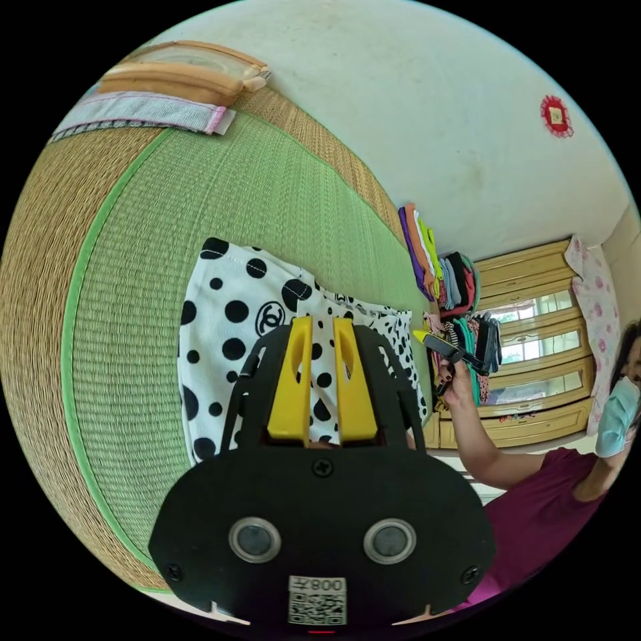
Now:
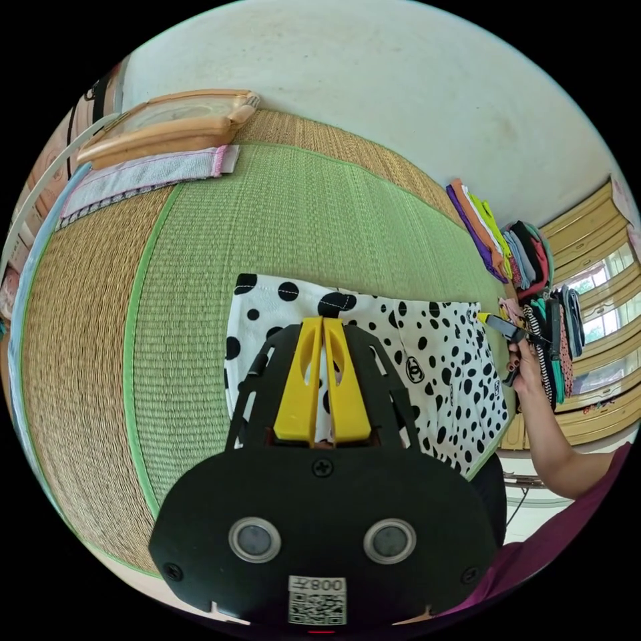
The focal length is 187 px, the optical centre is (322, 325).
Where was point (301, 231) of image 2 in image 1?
[272, 211]
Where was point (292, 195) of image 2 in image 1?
[270, 175]
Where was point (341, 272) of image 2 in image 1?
[300, 258]
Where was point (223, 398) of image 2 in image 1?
[174, 364]
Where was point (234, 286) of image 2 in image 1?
[200, 246]
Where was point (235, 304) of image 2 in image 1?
[199, 268]
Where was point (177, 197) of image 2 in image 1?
[163, 141]
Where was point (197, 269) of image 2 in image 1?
[166, 219]
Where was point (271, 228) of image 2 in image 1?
[245, 200]
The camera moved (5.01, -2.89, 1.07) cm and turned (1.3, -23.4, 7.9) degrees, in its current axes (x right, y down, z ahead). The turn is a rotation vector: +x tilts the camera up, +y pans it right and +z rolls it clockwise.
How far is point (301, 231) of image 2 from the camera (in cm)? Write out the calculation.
In image 1: (272, 211)
Lens distortion: too large to triangulate
Depth ≈ 33.8 cm
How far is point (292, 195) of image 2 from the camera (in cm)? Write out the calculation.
In image 1: (270, 175)
Lens distortion: too large to triangulate
Depth ≈ 35.7 cm
